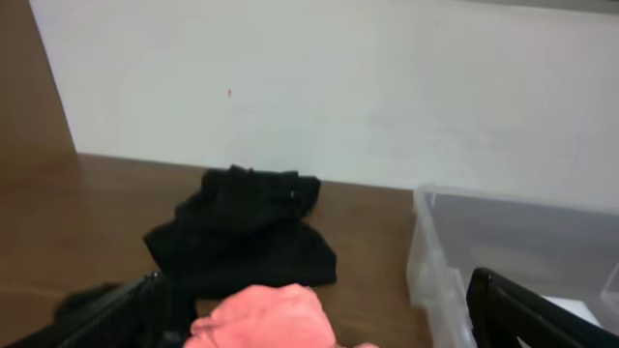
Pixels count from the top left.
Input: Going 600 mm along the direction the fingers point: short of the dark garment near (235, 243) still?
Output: No
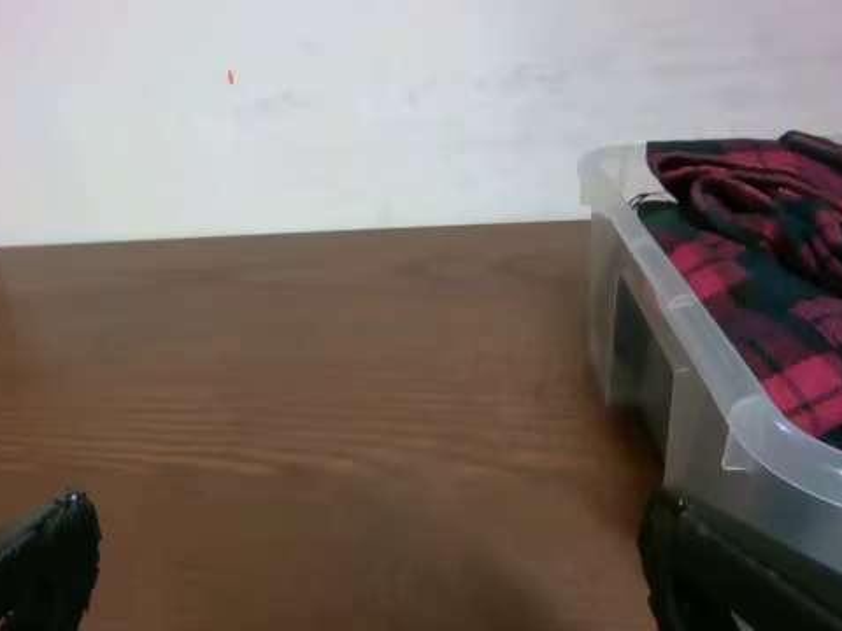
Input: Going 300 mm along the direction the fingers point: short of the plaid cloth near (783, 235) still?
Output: No
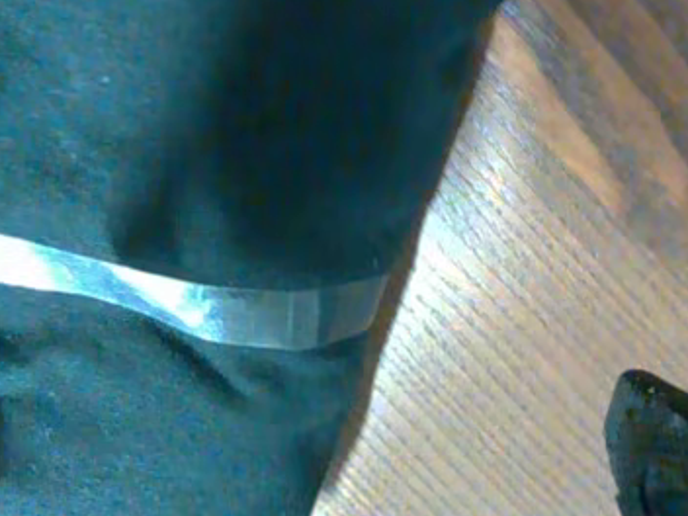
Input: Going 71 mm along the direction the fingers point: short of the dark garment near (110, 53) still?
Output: No
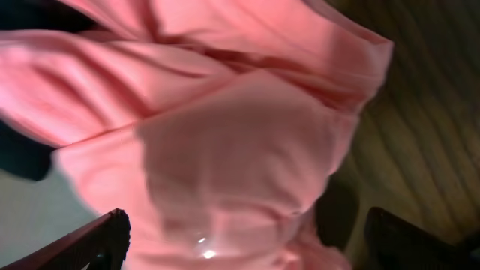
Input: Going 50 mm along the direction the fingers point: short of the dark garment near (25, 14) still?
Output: No
